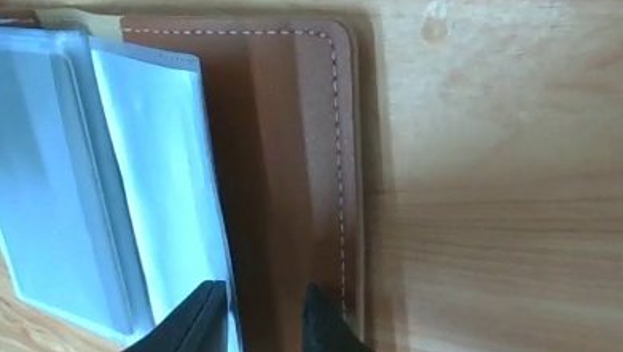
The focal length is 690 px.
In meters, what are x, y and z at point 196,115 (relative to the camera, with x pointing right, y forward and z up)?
(-0.025, 0.147, 0.013)

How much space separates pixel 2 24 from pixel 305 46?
101mm

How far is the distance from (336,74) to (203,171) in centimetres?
4.1

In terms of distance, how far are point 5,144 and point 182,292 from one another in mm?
71

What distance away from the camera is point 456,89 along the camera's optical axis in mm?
123

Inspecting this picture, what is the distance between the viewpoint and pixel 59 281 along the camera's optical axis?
0.211 meters

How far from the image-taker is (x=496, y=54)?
0.116m

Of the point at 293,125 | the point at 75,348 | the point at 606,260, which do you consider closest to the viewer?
the point at 606,260

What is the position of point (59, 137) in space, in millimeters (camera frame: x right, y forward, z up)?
(-67, 179, 10)

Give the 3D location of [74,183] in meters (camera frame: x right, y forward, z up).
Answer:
(-0.065, 0.184, -0.002)

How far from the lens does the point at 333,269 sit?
0.485 feet

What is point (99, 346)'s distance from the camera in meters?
0.245

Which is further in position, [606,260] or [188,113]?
[188,113]

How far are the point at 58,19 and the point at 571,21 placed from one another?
5.17 inches

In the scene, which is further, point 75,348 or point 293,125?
point 75,348

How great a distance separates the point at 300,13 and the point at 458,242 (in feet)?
0.179

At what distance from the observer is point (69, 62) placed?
16.6 cm

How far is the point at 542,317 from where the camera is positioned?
5.10 inches

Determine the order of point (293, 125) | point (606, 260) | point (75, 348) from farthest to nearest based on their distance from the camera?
point (75, 348) → point (293, 125) → point (606, 260)

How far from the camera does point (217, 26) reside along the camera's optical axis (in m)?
0.144

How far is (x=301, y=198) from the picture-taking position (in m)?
0.145

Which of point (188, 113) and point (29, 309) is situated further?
point (29, 309)

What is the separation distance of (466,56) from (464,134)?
0.014 meters
